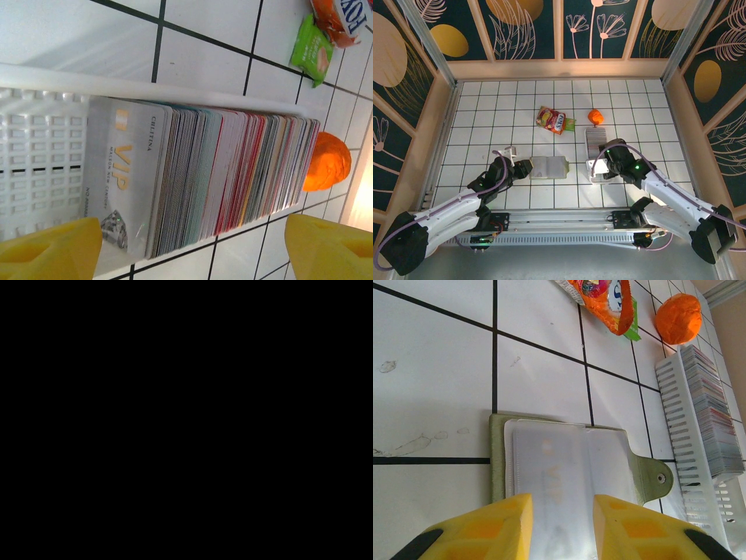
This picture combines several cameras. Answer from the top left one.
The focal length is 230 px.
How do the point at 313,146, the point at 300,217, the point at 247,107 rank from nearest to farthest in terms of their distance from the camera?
the point at 300,217 → the point at 247,107 → the point at 313,146

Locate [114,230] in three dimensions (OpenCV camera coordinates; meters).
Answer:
(-0.041, 0.050, 0.131)

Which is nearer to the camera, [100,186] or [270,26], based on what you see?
[100,186]

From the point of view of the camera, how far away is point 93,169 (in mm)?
140

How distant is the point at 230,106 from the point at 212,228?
83 millimetres

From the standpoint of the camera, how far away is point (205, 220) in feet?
0.476

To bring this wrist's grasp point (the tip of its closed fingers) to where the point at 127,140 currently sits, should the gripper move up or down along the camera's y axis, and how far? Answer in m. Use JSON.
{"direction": "up", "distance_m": 0.036}

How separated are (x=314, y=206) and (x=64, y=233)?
427mm

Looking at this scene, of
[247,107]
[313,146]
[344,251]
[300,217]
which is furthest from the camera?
[313,146]

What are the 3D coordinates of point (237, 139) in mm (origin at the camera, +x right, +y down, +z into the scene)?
(32, -2, 146)

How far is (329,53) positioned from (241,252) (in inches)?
10.51

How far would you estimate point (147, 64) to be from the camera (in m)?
0.157

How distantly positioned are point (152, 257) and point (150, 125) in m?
0.073

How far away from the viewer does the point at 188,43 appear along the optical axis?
0.565 ft

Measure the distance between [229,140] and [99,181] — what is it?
0.269ft

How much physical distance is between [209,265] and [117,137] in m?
0.203

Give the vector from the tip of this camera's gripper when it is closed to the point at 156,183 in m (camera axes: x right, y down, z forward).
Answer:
(-0.017, -0.013, 0.025)

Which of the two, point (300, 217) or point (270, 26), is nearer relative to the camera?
point (300, 217)

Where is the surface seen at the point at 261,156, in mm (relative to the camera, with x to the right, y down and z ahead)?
(54, 10, 166)

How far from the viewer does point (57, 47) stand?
124mm

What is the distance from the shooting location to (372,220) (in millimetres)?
490

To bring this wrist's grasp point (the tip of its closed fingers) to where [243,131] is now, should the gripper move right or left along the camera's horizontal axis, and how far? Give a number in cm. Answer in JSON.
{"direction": "right", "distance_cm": 3.4}

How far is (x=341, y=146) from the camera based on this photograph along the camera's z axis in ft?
0.861

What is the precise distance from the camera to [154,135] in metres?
0.116

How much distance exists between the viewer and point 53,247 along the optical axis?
6.7 centimetres

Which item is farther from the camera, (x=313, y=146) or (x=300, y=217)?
(x=313, y=146)

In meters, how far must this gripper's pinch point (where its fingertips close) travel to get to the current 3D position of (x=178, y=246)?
0.051
